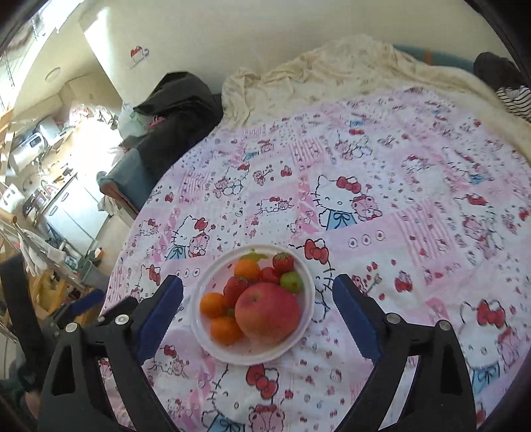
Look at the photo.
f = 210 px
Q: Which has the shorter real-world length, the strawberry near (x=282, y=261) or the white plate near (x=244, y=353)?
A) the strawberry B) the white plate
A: A
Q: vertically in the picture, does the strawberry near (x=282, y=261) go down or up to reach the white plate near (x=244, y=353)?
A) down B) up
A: A
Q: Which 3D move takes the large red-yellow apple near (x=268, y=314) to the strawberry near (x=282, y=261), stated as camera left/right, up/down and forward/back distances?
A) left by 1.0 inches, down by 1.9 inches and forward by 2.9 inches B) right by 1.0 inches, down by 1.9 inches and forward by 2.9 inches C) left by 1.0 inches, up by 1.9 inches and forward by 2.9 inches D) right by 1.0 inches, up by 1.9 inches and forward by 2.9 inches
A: D
